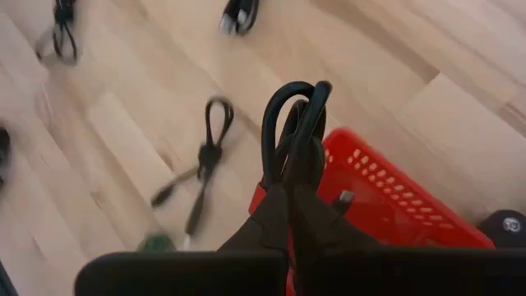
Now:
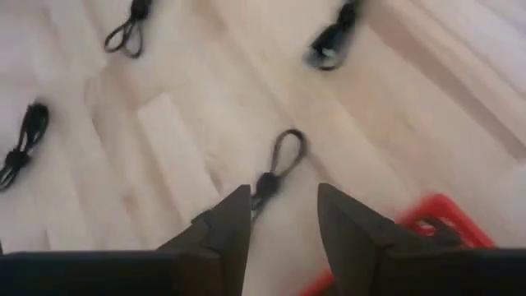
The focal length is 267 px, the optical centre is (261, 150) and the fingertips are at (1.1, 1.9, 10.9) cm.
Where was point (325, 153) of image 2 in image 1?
[252, 107]
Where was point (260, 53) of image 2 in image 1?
[182, 31]
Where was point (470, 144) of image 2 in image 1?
[384, 75]
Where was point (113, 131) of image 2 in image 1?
[70, 137]
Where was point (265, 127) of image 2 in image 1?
[197, 99]
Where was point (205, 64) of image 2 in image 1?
[136, 54]
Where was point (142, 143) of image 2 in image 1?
[97, 141]
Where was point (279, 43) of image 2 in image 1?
[197, 17]
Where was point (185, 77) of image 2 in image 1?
[121, 71]
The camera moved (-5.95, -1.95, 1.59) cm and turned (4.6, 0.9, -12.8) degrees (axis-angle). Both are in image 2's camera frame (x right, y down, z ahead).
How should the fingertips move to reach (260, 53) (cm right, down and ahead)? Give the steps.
Same point in image 1: (182, 31)
Lens distortion: small
Without the rotation = (182, 31) rotated by (-4.6, -0.9, 12.8) degrees = (205, 41)
Parallax in x = 205 - 260 = -55 px
Pixels from centre = 205 - 261 = -56 px
Depth = (focal length · move right - pixels from centre · move ahead) / parallax = (267 · (-5.95) - (-56) · 1.59) / (-55) = (-1588.65 - (-89.04)) / (-55) = -1499.61 / (-55) = 27.3 cm
Right of the camera = (x - centre x) · depth / focal length = (260 - 261) · 27.3 / 267 = -0.1 cm
Down from the camera = (y - centre y) · depth / focal length = (53 - 150) · 27.3 / 267 = -9.9 cm
From the fingertips = (right, down, depth) - fingertips = (-0.1, -9.9, 27.3) - (1.1, 1.9, 10.9) = (-1.2, -11.8, 16.4) cm
Between the fingers? no
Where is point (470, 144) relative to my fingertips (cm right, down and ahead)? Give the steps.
Same point in image 1: (384, 75)
Lens distortion: small
Without the rotation = (384, 75) rotated by (-4.6, -0.9, 12.8) degrees = (388, 126)
Parallax in x = 388 - 470 = -82 px
Pixels from centre = 388 - 261 = 127 px
Depth = (focal length · move right - pixels from centre · move ahead) / parallax = (267 · (-5.95) - 127 · 1.59) / (-82) = (-1588.65 - 201.93) / (-82) = -1790.58 / (-82) = 21.8 cm
Right of the camera ≈ 17.3 cm
Down from the camera ≈ -0.5 cm
From the fingertips = (right, down, depth) - fingertips = (17.3, -0.5, 21.8) - (1.1, 1.9, 10.9) = (16.2, -2.4, 10.9) cm
Between the fingers? no
